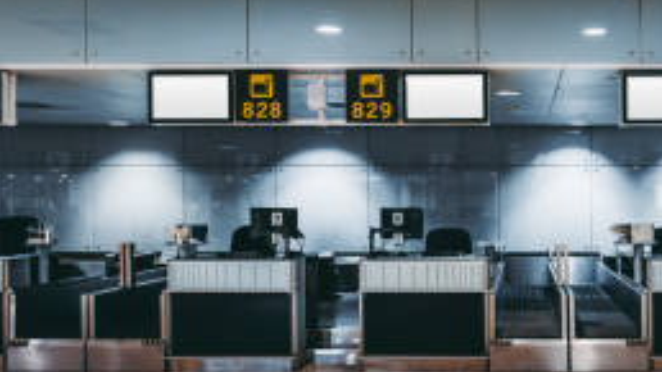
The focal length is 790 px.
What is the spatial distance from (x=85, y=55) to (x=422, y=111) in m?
3.15

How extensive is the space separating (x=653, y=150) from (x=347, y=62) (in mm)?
6734

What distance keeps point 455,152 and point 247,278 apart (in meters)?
5.67

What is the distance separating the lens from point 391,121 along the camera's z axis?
24.0 feet

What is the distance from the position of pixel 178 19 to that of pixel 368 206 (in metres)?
5.71

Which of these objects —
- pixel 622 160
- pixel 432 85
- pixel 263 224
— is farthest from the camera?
pixel 622 160

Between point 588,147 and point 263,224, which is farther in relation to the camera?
point 588,147

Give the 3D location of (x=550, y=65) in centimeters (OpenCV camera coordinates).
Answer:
(204, -113, 719)

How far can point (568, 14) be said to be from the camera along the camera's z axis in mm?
7133

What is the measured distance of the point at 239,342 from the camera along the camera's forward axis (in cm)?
788

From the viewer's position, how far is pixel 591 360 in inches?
278

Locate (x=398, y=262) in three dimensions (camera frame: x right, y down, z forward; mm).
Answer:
(670, 743, 7646)

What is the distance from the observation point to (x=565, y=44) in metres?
7.14

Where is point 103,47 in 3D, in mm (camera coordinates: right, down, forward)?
(-2002, -1249, 7974)

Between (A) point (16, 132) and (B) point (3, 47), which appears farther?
(A) point (16, 132)

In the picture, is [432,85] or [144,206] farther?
[144,206]

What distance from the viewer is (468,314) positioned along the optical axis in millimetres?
7422

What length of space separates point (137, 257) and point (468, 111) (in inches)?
289

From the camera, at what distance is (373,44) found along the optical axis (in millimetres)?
7468

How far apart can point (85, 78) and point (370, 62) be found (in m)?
3.12

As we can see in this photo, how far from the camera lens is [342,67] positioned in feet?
24.5

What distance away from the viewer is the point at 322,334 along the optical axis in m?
8.73

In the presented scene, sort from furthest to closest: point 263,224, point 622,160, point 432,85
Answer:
point 622,160
point 263,224
point 432,85
